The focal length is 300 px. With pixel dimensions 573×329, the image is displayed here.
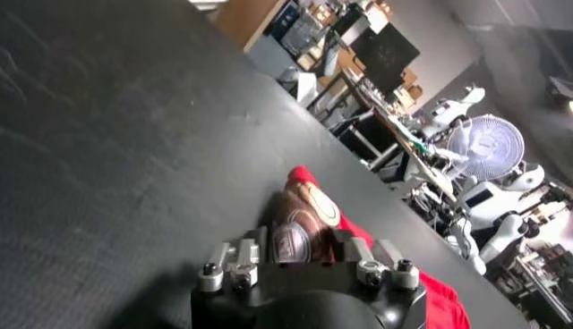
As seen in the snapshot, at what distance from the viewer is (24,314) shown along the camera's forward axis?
0.329 ft

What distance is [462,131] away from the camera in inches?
65.39

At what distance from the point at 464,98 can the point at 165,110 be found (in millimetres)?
3006

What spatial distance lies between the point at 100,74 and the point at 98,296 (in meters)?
0.160

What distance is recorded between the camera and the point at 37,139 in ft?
0.471

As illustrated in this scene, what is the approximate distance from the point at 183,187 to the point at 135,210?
0.136 feet

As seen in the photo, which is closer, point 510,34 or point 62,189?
point 62,189

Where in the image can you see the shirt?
[441,303]

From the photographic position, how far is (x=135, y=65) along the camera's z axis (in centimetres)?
25.1

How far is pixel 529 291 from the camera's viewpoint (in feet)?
9.388

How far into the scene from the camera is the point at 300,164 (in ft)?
1.228

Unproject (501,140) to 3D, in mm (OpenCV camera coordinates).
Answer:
(1128, -129, 1529)

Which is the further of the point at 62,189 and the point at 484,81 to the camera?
the point at 484,81

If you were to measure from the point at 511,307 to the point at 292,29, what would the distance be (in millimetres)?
5913

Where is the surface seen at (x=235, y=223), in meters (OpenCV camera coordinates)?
(-0.037, 0.042, 0.210)

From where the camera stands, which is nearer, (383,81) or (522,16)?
(383,81)

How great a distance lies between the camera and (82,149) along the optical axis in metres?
0.159

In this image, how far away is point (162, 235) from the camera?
0.160 meters
